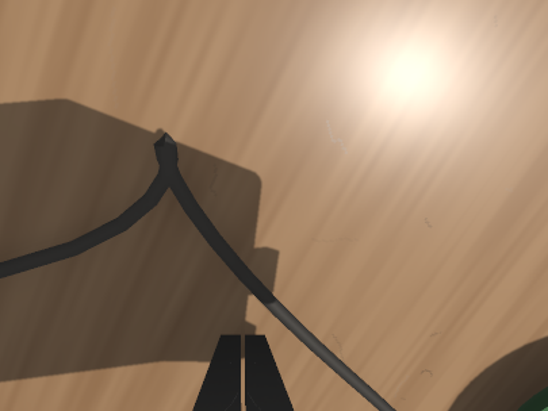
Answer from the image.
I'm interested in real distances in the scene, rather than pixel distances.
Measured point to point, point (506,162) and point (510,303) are 2 inches apart.
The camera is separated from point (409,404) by 7 inches.
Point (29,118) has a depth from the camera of 4 inches.
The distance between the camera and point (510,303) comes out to 6 inches.
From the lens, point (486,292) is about 6 inches away.
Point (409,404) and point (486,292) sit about 2 inches from each other.
